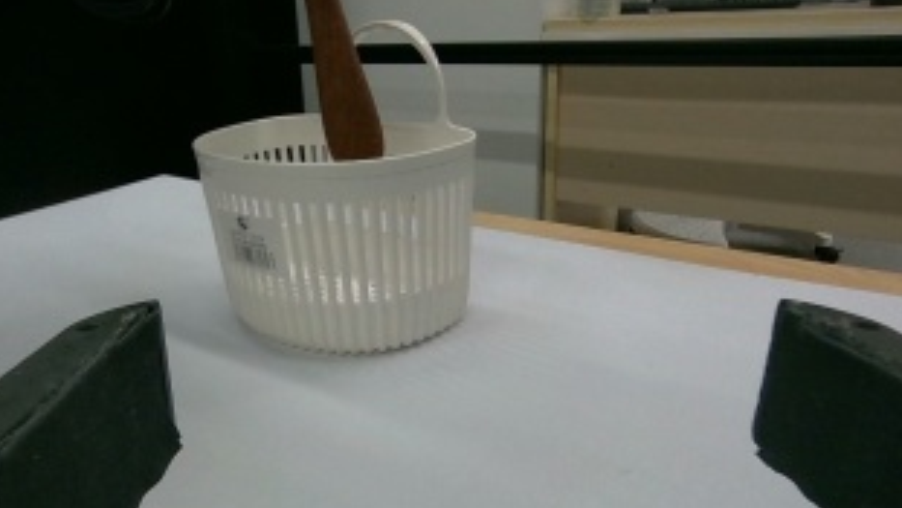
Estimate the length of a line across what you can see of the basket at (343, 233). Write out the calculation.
Real size: about 13.8 cm
Edges: (211, 228), (470, 163)
Apparent size = sqrt((470 - 211)^2 + (228 - 163)^2) = 267 px
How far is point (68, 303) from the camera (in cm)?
40.4
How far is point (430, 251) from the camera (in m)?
0.313
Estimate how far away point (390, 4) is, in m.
1.571
